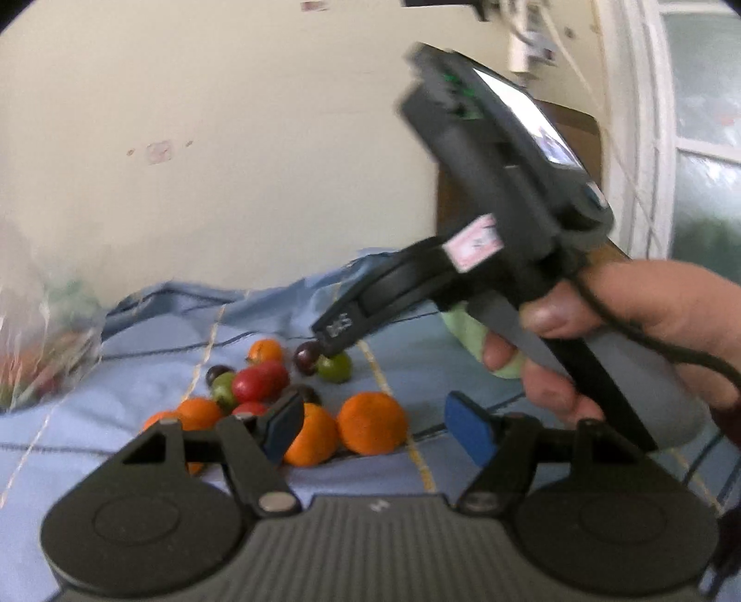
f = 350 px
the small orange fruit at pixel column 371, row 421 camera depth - 17.7 cm
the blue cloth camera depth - 32.5 cm
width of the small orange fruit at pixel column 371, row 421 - 3.8 cm
